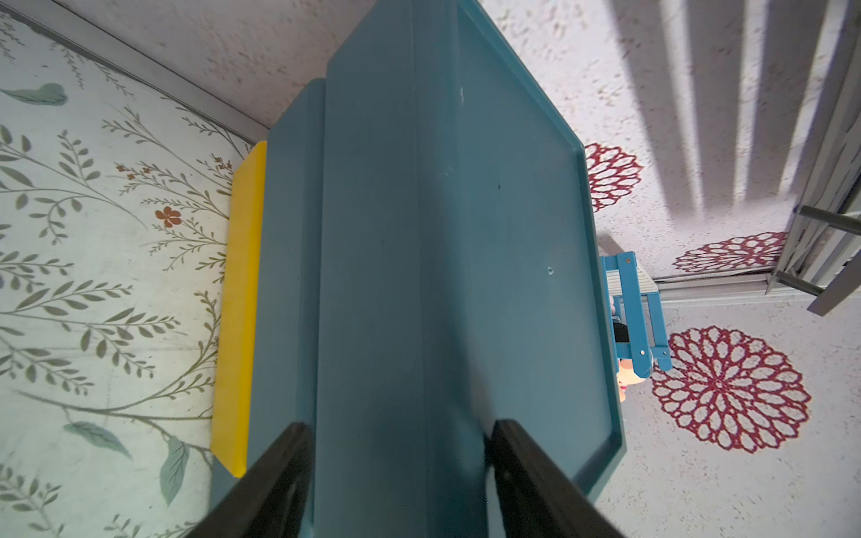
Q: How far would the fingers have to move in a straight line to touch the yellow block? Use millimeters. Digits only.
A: 140
